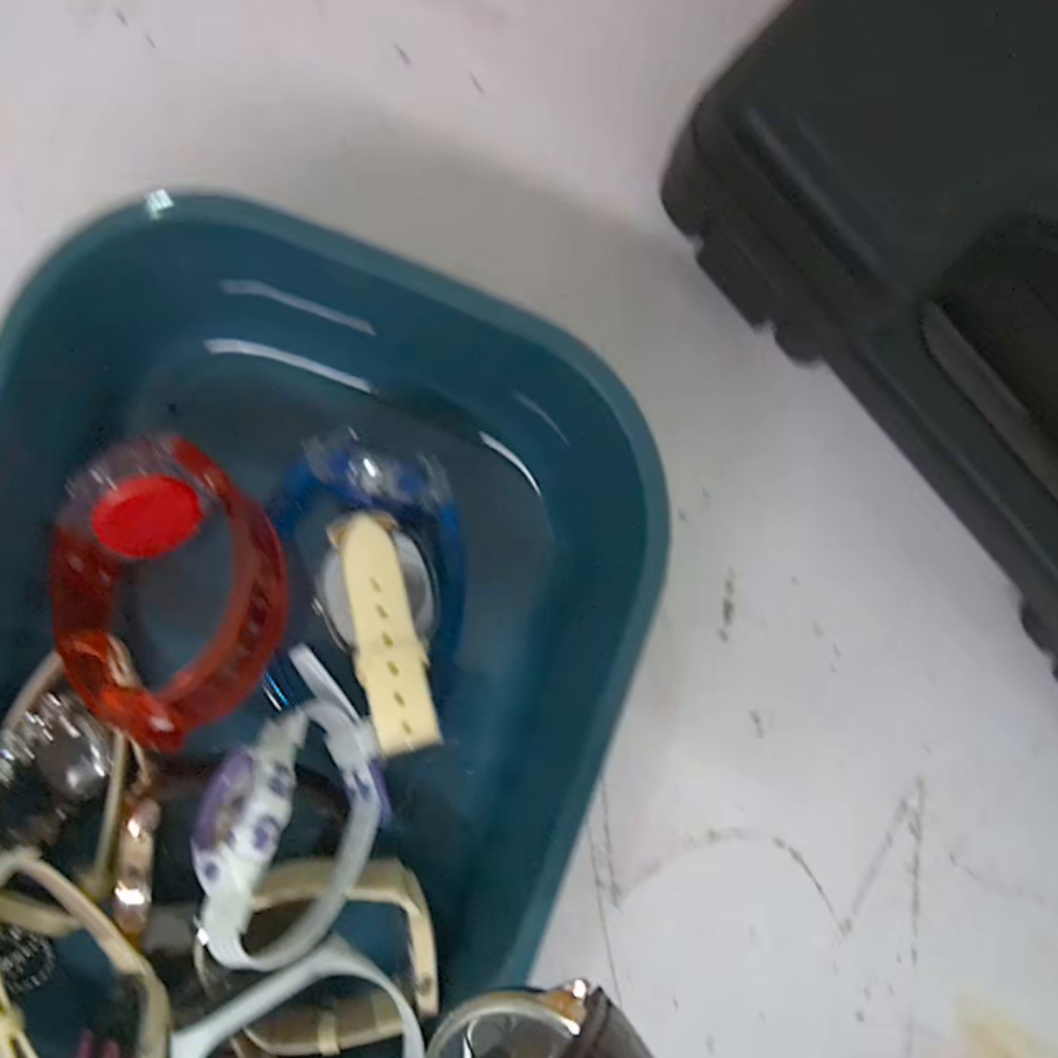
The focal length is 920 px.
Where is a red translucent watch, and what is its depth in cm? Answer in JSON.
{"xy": [155, 486], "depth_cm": 24.6}
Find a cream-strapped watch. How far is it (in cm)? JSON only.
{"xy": [18, 862], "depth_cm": 23.7}
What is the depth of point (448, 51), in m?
0.273
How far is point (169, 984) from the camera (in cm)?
24.9
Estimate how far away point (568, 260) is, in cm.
27.5
